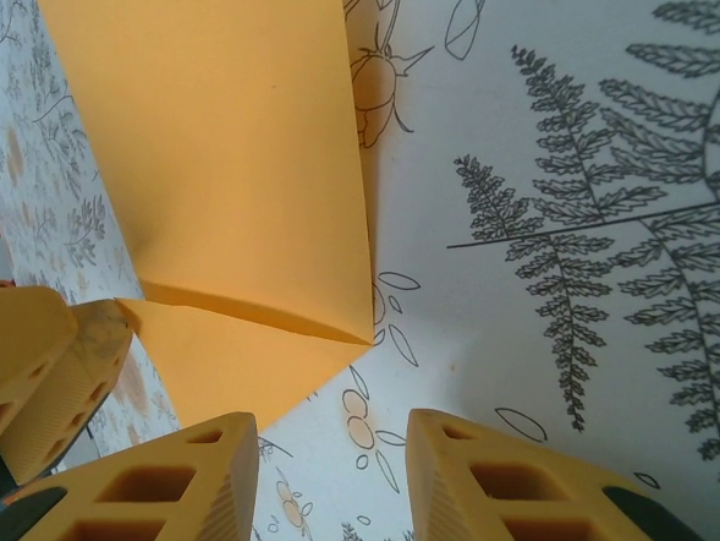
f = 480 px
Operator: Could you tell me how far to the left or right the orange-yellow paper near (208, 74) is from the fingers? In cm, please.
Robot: left by 3.0
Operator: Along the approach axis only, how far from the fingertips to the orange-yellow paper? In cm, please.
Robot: 5.6
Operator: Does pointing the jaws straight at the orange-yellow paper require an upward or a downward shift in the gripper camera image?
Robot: up
